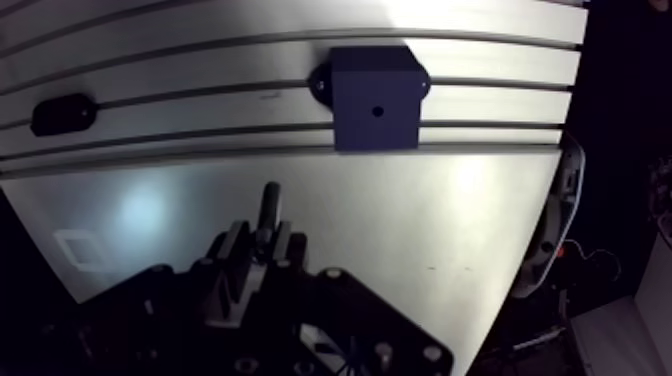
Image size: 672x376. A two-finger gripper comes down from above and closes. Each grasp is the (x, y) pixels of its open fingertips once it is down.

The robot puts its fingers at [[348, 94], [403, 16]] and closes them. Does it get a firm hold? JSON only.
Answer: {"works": false, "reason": "finger_hits_object"}

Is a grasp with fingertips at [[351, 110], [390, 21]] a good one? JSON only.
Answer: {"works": false, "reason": "finger_hits_object"}

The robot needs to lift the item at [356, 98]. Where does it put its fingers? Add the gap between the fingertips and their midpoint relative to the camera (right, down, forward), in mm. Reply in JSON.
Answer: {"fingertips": [[323, 86], [418, 49]], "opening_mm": 90, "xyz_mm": [33, -114, 318]}

